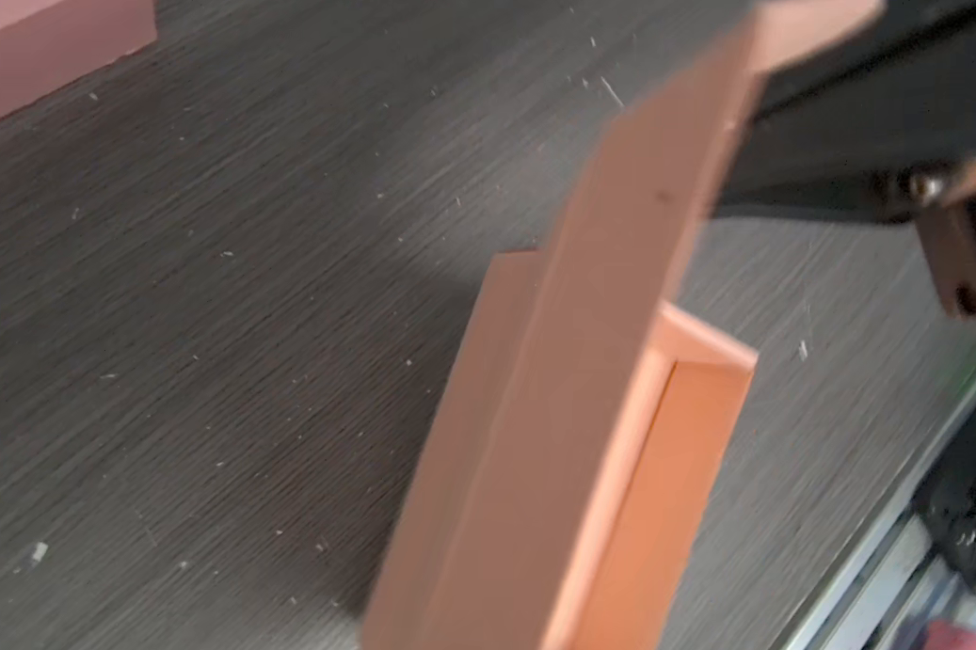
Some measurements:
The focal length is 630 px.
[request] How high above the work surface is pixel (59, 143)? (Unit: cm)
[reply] It's 0.0 centimeters up.
